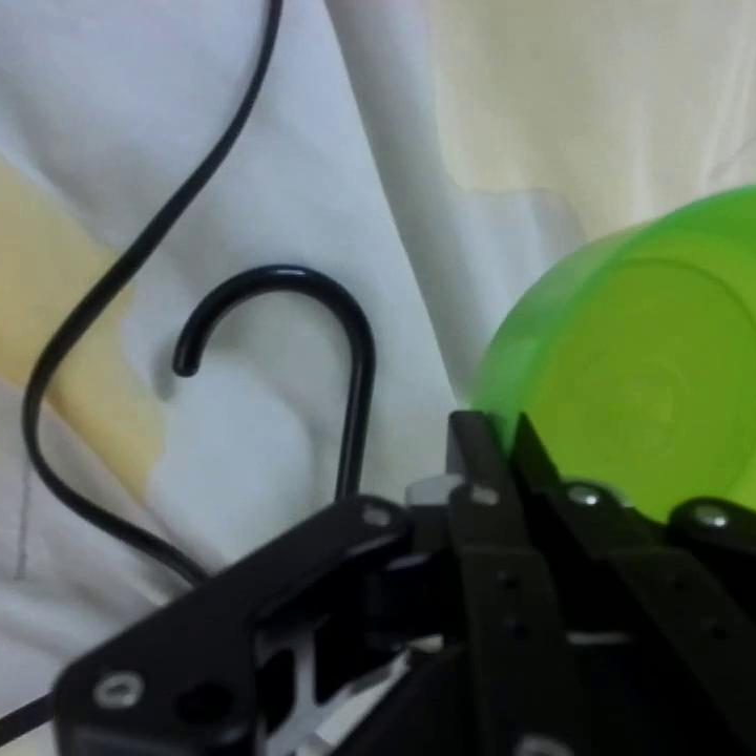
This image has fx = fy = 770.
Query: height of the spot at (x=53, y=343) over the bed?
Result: 1.6 cm
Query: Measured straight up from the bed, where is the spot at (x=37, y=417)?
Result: 1.6 cm
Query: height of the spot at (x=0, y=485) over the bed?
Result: 0.0 cm
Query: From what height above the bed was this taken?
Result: 20.4 cm
